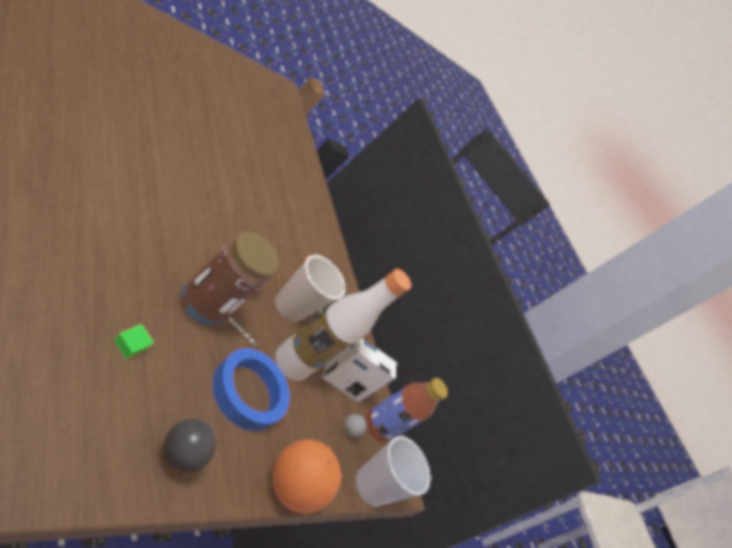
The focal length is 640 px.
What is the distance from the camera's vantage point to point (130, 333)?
75.6 cm

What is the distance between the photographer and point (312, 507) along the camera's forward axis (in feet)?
2.524

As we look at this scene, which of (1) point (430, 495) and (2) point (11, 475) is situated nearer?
(2) point (11, 475)

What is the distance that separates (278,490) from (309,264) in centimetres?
34.3

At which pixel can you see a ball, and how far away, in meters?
(189,445), 0.691 meters

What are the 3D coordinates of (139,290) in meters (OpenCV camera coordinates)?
(-0.291, 0.022, 0.820)

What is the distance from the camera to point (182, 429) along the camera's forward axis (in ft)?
2.295

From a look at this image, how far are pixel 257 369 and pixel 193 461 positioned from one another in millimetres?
202

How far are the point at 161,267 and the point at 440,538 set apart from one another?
823 millimetres

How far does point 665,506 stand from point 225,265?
7.471 ft

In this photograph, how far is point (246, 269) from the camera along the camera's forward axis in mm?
788

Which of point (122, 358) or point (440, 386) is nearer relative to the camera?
point (122, 358)

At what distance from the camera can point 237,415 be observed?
802 mm

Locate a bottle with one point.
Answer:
[337,328]

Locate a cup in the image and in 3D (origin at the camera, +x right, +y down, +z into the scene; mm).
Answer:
(382, 477), at (21, 269, 867)

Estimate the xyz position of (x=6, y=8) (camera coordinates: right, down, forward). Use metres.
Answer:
(-0.541, -0.399, 0.927)

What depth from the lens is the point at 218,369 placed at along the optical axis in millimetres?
831

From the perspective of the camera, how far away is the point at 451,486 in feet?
4.354

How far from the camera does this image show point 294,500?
76.2 cm

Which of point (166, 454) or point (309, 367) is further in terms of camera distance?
point (309, 367)

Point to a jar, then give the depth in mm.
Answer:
[228,280], 799 mm
